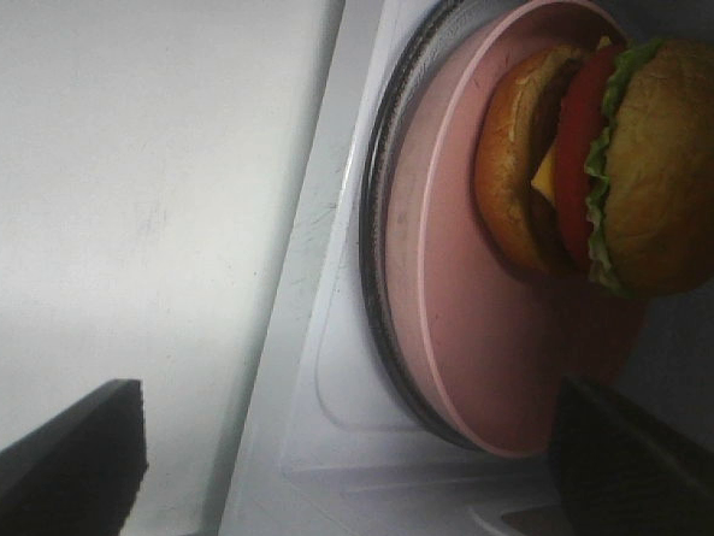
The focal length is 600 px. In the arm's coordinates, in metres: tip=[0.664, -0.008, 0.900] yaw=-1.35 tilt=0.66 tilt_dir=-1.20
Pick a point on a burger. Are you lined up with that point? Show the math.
Burger: at (605, 157)
Spot straight below the gripper: (105, 259)
Offset right in the picture ≈ 0.161 m
Offset up in the picture ≈ 0.041 m
Picture right, in the arm's axes = (cos(yaw), sin(yaw)) = (cos(-1.35), sin(-1.35)) = (0.219, -0.976)
Picture up, in the arm's axes = (-sin(yaw), cos(yaw)) = (0.976, 0.219)
Move = offset right × picture right + offset up × picture up = 0.161 × (0.219, -0.976) + 0.041 × (0.976, 0.219) = (0.075, -0.148) m
Goal = tip + move = (0.664, -0.008) + (0.075, -0.148) = (0.739, -0.156) m
Distance to move = √(0.075² + (-0.148)²) = 0.166 m
Lined up (within 0.02 m)? 0.166 ≥ 0.02, so no
